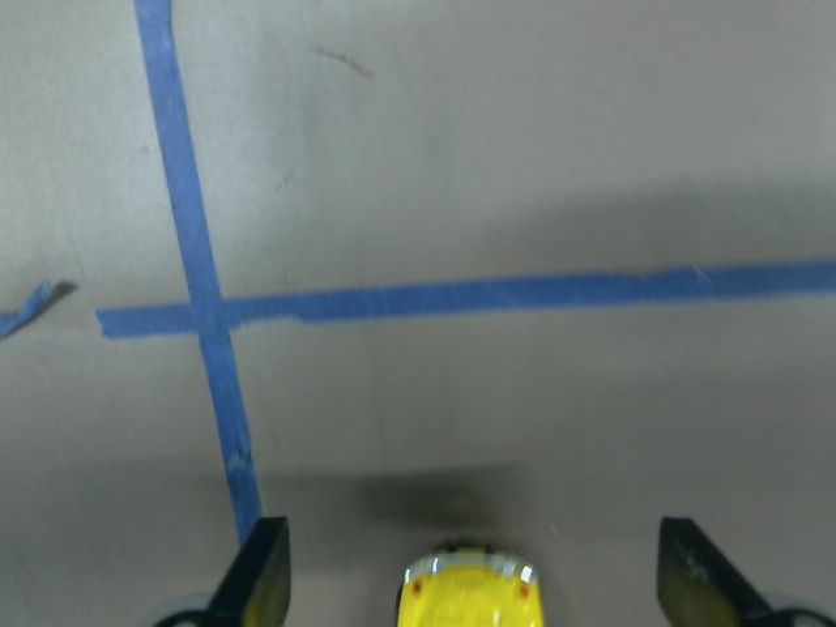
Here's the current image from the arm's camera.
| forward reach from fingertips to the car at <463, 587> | 1.9 cm |
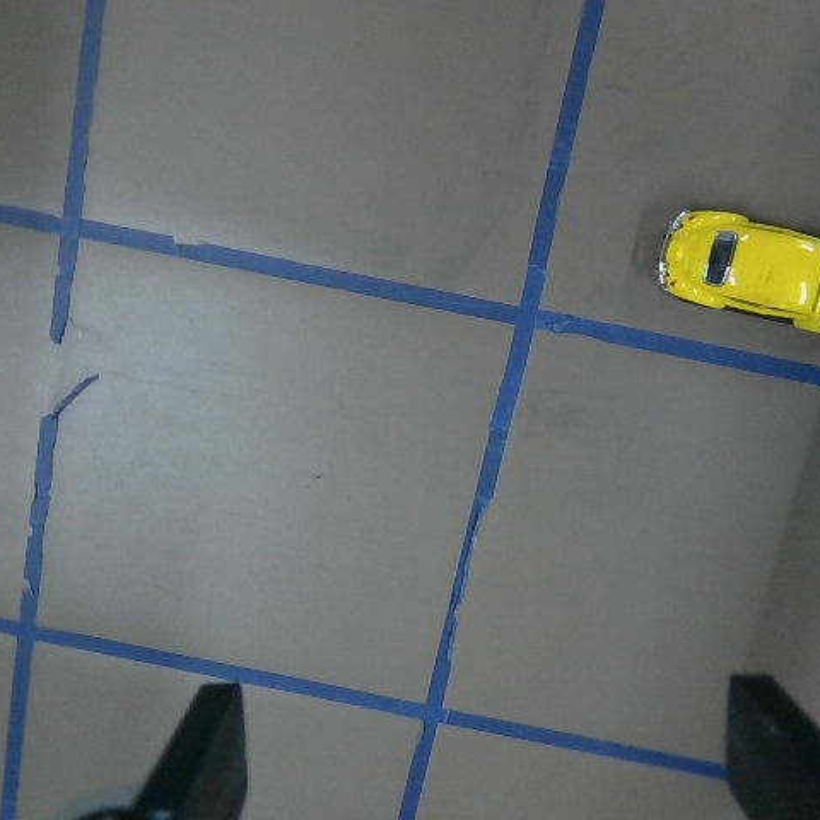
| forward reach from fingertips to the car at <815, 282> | 22.9 cm |
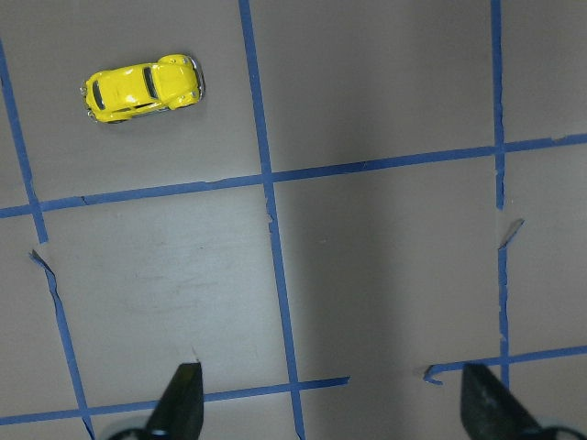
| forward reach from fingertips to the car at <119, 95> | 24.7 cm |
